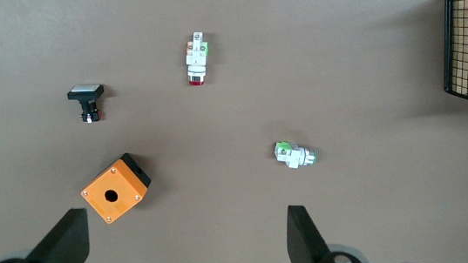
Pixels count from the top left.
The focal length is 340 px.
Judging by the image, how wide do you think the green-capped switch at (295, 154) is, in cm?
It measures about 3.8 cm.
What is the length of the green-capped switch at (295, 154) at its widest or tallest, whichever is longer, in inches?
Roughly 2.7 in.
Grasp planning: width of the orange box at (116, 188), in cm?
Looks like 9.7 cm.
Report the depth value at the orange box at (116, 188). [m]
The camera is 0.541 m from the orange box at (116, 188).
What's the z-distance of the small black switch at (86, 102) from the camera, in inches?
21.9 in or so.
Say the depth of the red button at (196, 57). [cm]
I'd estimate 52.1 cm.
